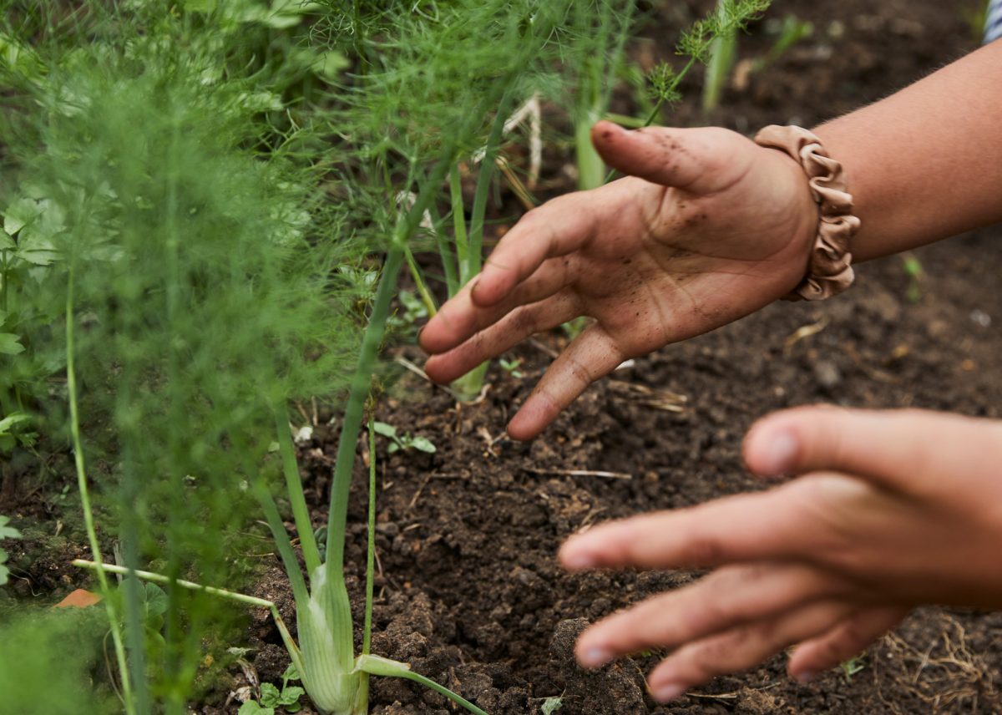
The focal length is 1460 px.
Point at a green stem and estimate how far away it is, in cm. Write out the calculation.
Location: (370, 366)
Endpoints: (327, 580), (445, 146)
Size in the image = sqrt((445 - 327)^2 + (580 - 146)^2) = 450 px
Actual size ≈ 16.9 cm
Distance from the camera = focal length * actual size / size in the image = 1460 * 16.9 / 450 = 54.8 cm
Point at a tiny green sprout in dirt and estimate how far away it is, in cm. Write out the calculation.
Location: (276, 696)
Endpoints: (237, 714), (299, 679)
Size in the image = sqrt((299 - 237)^2 + (714 - 679)^2) = 71 px
Actual size ≈ 2.9 cm
Distance from the camera = focal length * actual size / size in the image = 1460 * 2.9 / 71 = 59.6 cm
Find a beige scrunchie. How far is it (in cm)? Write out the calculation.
Location: (831, 210)
Endpoints: (798, 126), (838, 293)
Size in the image = sqrt((838 - 798)^2 + (293 - 126)^2) = 172 px
Actual size ≈ 7.6 cm
Distance from the camera = focal length * actual size / size in the image = 1460 * 7.6 / 172 = 64.5 cm
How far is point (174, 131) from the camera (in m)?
0.56
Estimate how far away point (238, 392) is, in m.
0.56
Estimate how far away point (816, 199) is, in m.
0.64
